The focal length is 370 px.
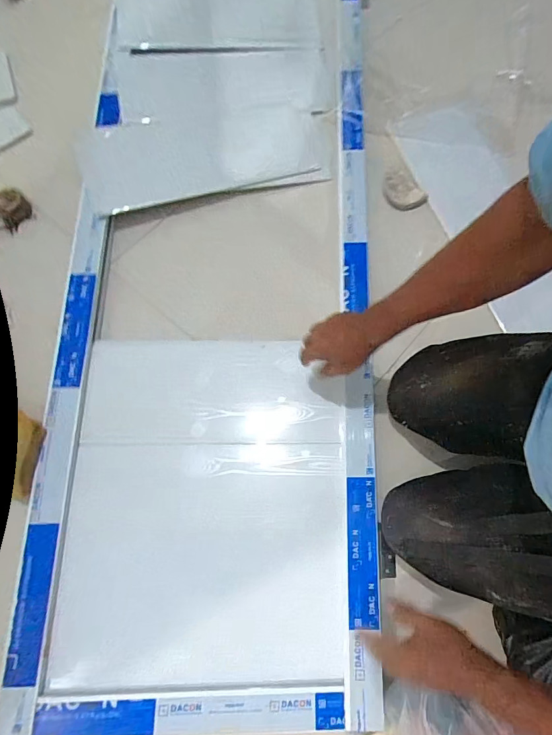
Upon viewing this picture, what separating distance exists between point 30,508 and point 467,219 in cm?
121.1

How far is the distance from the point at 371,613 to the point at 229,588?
24.5cm

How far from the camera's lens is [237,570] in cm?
62.5

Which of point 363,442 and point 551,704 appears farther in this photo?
point 363,442

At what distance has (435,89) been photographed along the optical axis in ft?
3.368

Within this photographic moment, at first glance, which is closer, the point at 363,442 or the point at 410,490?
the point at 410,490

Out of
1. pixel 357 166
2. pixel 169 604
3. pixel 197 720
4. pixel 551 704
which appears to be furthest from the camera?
pixel 357 166

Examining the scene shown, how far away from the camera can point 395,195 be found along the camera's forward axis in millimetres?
894

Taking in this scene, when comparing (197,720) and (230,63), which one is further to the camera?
(230,63)

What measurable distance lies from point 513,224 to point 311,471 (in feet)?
1.546

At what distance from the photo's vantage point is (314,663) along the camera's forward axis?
53.3cm

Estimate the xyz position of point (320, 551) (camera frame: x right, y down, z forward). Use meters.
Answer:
(0.080, 0.329, 0.614)

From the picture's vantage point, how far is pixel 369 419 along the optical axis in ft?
2.197

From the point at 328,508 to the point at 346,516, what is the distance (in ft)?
0.117

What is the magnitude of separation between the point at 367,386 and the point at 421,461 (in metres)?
0.177

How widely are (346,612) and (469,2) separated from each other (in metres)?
1.343

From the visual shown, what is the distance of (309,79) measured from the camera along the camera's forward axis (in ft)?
3.736

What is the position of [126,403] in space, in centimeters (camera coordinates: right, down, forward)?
(-26.9, 7.7, 72.8)

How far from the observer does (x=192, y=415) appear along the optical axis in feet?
2.334

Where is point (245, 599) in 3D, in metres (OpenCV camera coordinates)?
(-0.052, 0.402, 0.600)

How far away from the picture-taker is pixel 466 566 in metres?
0.429

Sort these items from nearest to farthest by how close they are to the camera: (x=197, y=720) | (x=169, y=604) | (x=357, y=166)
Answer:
(x=197, y=720)
(x=169, y=604)
(x=357, y=166)

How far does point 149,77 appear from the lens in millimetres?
1067
